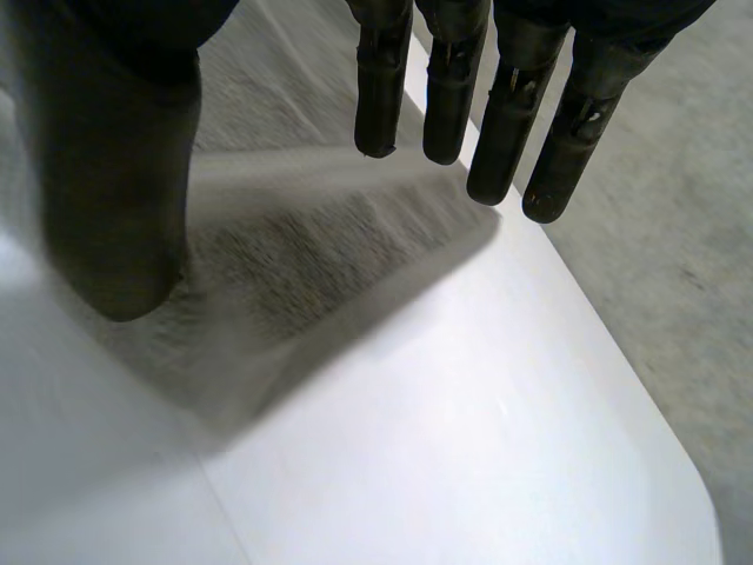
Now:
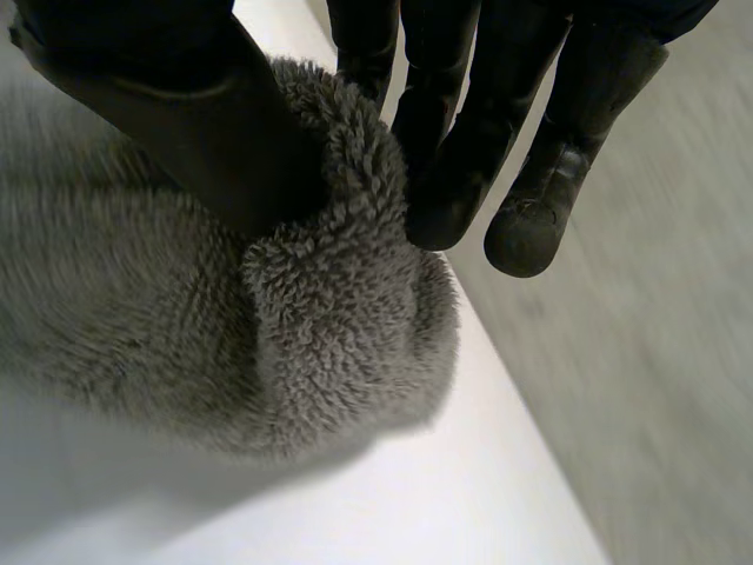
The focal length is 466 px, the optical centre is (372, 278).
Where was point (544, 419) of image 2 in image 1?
[568, 265]
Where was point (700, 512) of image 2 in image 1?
[730, 336]
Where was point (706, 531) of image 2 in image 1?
[735, 353]
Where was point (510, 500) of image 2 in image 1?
[531, 322]
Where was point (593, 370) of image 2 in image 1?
[619, 207]
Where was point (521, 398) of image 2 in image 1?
[544, 244]
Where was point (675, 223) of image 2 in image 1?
[713, 26]
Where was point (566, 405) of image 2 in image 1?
[591, 248]
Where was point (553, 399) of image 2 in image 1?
[577, 244]
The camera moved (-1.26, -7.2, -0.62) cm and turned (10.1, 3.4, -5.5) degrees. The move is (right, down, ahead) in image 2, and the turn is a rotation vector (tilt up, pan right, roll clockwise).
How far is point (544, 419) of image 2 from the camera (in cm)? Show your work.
In image 1: (568, 265)
Lens distortion: small
Without the rotation = (568, 265) rotated by (-10.1, -3.4, 5.5) degrees = (535, 364)
Parallax in y = 364 - 419 = -55 px
Pixels from centre = 364 - 278 = 86 px
Depth = (focal length * move down - pixels from centre * move ahead) / parallax = (466 * (-7.2) - 86 * (-0.62)) / (-55) = (-3355.2 - (-53.32)) / (-55) = -3301.88 / (-55) = 60.0 cm
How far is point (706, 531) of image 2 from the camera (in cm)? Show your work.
In image 1: (735, 353)
Lens distortion: small
Without the rotation = (735, 353) rotated by (-10.1, -3.4, 5.5) degrees = (697, 469)
Parallax in y = 469 - 531 = -62 px
Pixels from centre = 469 - 278 = 191 px
Depth = (focal length * move down - pixels from centre * move ahead) / parallax = (466 * (-7.2) - 191 * (-0.62)) / (-62) = (-3355.2 - (-118.42)) / (-62) = -3236.78 / (-62) = 52.2 cm
